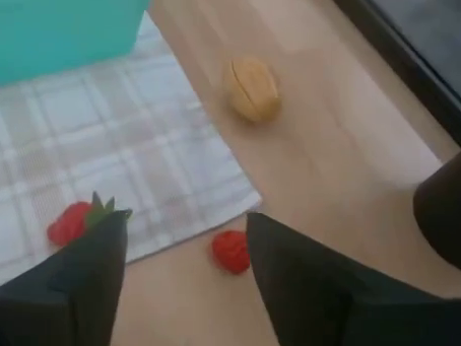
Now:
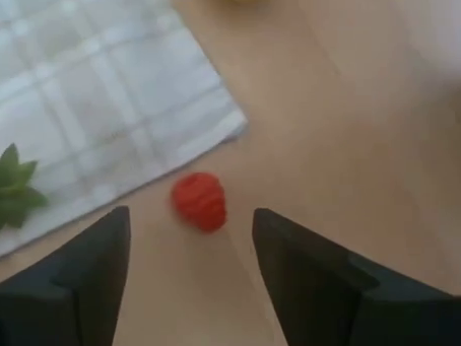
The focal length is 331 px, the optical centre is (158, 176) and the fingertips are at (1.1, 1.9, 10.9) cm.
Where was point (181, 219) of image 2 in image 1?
[217, 263]
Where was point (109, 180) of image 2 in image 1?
[167, 230]
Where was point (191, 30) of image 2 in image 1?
[223, 138]
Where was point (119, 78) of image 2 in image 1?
[178, 163]
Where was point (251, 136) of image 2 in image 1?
[265, 210]
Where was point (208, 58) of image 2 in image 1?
[235, 157]
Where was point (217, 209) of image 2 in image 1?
[244, 256]
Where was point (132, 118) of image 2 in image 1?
[187, 190]
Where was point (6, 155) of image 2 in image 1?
[108, 204]
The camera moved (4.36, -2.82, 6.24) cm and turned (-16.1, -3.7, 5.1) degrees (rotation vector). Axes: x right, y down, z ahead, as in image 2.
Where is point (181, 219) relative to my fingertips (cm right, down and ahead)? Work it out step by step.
In image 1: (217, 263)
Lens distortion: small
With the camera's turn undone = (217, 263) rotated by (16.1, 3.7, -5.1) degrees = (241, 162)
Disparity in x = 241 - 181 = 60 px
Pixels from centre = 241 - 158 = 83 px
Depth = (focal length * move right - pixels from centre * move ahead) / disparity = (331 * 4.36 - 83 * 6.24) / 60 = (1443.16 - 517.92) / 60 = 925.24 / 60 = 15.4 cm
Right of the camera = (x - centre x) * depth / focal length = (181 - 158) * 15.4 / 331 = 1.1 cm
Down from the camera = (y - centre y) * depth / focal length = (219 - 176) * 15.4 / 331 = 2.0 cm
Offset = (right, down, depth) - fingertips = (1.1, 2.0, 15.4) - (1.1, 1.9, 10.9) = (0.0, 0.1, 4.5) cm
Would closing now pinch that exact spot? no
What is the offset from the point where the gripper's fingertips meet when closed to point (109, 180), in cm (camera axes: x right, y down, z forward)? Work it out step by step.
In image 1: (167, 230)
Lens distortion: small
With the camera's turn undone = (167, 230) rotated by (16.1, 3.7, -5.1) degrees = (189, 134)
Disparity in x = 189 - 109 = 80 px
Pixels from centre = 189 - 158 = 31 px
Depth = (focal length * move right - pixels from centre * move ahead) / disparity = (331 * 4.36 - 31 * 6.24) / 80 = (1443.16 - 193.44) / 80 = 1249.72 / 80 = 15.6 cm
Right of the camera = (x - centre x) * depth / focal length = (109 - 158) * 15.6 / 331 = -2.3 cm
Down from the camera = (y - centre y) * depth / focal length = (180 - 176) * 15.6 / 331 = 0.2 cm
Offset = (right, down, depth) - fingertips = (-2.3, 0.2, 15.6) - (1.1, 1.9, 10.9) = (-3.4, -1.7, 4.7) cm
Would closing now pinch that exact spot? no
